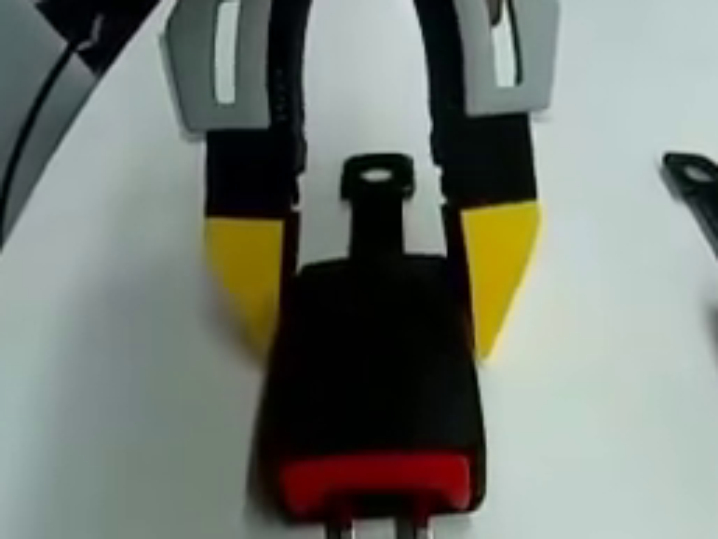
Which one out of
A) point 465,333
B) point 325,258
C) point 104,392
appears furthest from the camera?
point 325,258

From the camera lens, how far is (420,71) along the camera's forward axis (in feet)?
1.013

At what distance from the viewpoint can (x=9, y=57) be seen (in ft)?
0.986

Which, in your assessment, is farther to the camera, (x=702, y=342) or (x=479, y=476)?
(x=702, y=342)

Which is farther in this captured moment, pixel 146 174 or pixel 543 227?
pixel 146 174

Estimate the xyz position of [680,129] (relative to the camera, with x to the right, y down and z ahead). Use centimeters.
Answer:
(15.9, -7.9, 26.4)

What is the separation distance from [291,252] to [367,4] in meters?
0.304

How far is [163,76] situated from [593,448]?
1.032 feet

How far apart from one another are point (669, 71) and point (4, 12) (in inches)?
15.67

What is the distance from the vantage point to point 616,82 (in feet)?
0.981

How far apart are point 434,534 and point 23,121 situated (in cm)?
33.5

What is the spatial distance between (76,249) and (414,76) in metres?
0.187

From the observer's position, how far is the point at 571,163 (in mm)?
241

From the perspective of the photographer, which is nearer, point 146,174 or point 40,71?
point 146,174

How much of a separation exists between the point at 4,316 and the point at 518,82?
20.1 centimetres

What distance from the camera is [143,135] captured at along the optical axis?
0.288 m

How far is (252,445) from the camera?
15.7cm

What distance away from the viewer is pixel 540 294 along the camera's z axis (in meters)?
0.188

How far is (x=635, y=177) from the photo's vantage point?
234mm

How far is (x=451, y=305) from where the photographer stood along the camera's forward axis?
0.157m

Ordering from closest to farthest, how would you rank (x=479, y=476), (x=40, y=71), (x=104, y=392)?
1. (x=479, y=476)
2. (x=104, y=392)
3. (x=40, y=71)

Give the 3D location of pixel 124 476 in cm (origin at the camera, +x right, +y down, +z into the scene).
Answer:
(-6.8, 5.6, 15.2)

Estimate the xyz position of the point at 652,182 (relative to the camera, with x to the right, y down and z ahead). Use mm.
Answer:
(124, -43, 231)
